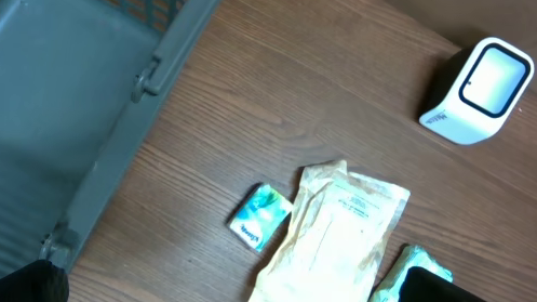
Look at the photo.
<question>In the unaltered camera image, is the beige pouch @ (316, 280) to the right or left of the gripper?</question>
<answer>right</answer>
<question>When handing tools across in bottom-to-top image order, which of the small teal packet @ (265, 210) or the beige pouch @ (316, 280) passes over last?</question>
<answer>the small teal packet</answer>
